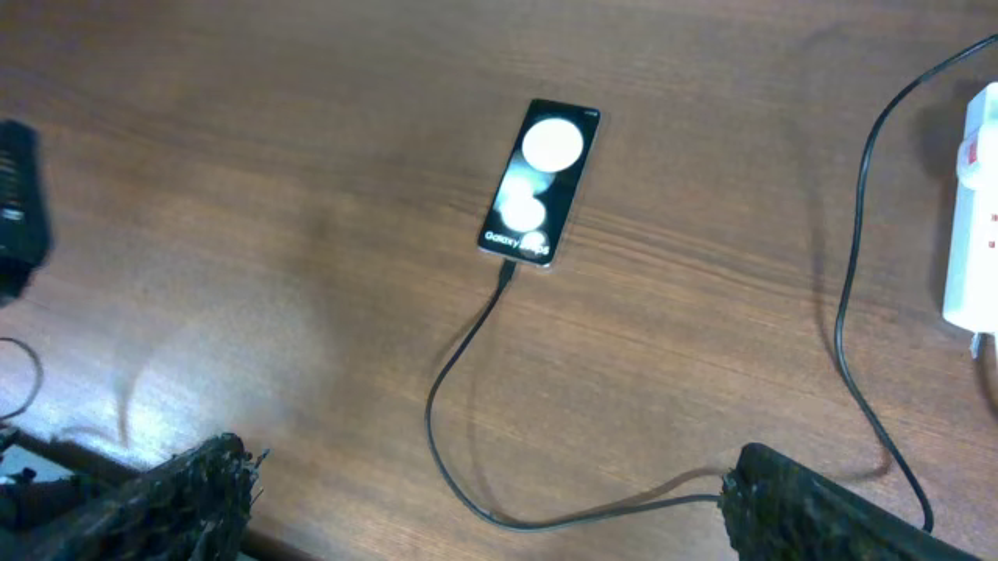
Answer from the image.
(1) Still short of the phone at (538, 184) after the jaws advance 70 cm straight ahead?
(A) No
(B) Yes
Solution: (A) No
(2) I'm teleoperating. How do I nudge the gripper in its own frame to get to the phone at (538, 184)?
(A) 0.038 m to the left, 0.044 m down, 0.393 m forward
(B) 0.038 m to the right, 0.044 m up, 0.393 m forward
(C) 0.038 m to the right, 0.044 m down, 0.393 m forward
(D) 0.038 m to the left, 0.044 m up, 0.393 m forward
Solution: (C) 0.038 m to the right, 0.044 m down, 0.393 m forward
